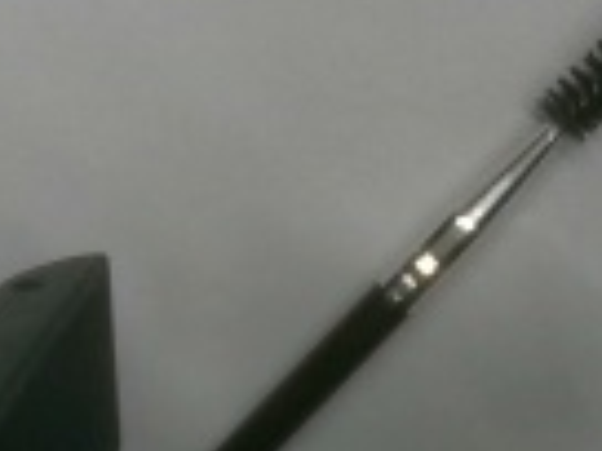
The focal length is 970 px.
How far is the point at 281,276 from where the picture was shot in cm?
12.7

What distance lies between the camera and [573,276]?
0.415ft

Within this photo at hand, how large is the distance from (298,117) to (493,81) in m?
0.026

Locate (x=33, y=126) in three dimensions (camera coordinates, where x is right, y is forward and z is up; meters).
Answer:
(-0.035, 0.127, 0.013)

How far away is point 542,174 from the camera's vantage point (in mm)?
127

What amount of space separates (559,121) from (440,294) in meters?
0.028

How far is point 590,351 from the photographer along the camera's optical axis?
126mm

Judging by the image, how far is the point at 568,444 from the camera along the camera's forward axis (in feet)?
0.414

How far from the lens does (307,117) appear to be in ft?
0.417

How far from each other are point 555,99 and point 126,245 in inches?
2.34

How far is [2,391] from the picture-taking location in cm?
7.1

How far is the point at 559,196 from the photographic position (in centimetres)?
12.7

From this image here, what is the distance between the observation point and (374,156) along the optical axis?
12.7 centimetres

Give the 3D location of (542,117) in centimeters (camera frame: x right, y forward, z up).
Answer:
(3.2, 12.7, 1.4)

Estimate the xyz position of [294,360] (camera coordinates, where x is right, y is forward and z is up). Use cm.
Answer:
(-0.1, 12.6, -1.8)
